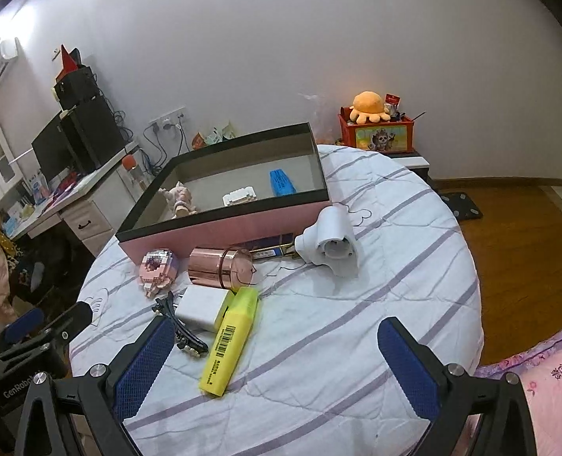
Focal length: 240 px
If you measured from the camera, would point (x=209, y=186) or the pink box at (x=239, y=226) be closer?
pink box at (x=239, y=226)
If you measured from the camera, would the striped table at (x=358, y=354) or point (x=365, y=293) be closer?
striped table at (x=358, y=354)
If you measured from the camera, would point (x=284, y=50) or point (x=186, y=178) be closer?
point (x=186, y=178)
If you measured from the camera, would point (x=320, y=311) or point (x=267, y=147) be closer?
point (x=320, y=311)
Need depth of point (x=477, y=207) from the camera. In mm, please. A rough figure will do.
1160
Measure the striped table at (x=358, y=354) to point (x=186, y=178), straight line. In mm, please. A rough figure will do.
448
Can you estimate how far point (x=365, y=293) is from the pink box at (x=239, y=226)? In mm, please. A rough figure will do.
146
